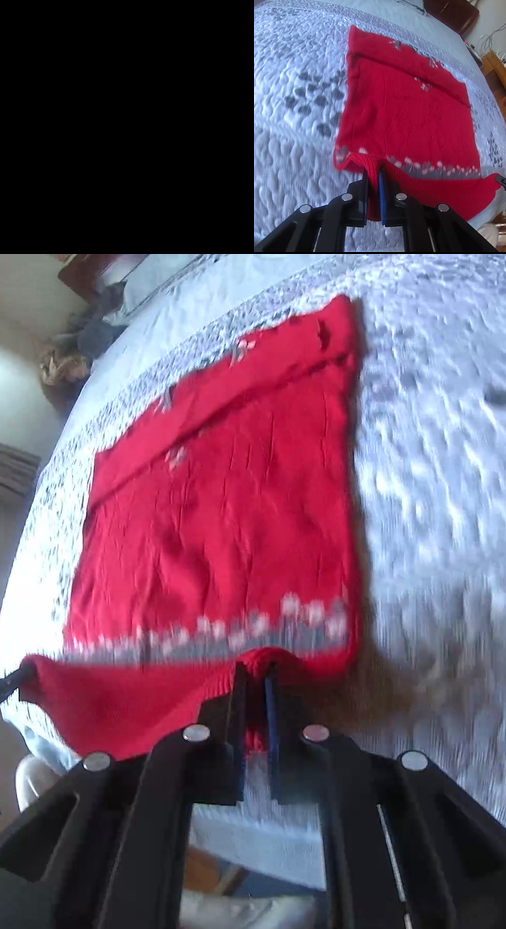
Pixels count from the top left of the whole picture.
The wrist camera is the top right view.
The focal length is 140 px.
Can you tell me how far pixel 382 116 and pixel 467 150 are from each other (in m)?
0.27

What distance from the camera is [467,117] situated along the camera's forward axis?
1.318ft

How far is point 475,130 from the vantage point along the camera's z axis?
0.40m

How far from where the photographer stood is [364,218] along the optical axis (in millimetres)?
62

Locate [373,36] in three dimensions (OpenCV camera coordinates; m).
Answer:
(-0.016, -0.288, 0.372)

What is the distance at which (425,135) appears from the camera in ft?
0.87

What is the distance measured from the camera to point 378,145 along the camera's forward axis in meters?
0.21

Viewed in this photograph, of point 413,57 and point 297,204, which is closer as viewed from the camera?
point 297,204

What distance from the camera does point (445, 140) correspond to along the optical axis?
0.29 m

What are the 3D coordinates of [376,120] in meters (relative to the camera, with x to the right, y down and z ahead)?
(-0.005, -0.009, 0.226)

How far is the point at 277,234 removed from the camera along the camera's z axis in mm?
35

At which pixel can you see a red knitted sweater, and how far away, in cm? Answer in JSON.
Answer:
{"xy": [406, 108], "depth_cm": 27.5}

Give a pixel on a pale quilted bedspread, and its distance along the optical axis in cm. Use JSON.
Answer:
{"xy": [269, 108], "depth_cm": 14.9}

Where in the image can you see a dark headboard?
(446, 4)

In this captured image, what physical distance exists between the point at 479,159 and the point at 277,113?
19.55 inches

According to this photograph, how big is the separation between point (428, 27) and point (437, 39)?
0.561ft

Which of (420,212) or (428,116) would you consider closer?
(420,212)

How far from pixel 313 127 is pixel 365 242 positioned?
0.596ft

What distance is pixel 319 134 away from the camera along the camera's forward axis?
174 mm

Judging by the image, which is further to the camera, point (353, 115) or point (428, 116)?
point (428, 116)
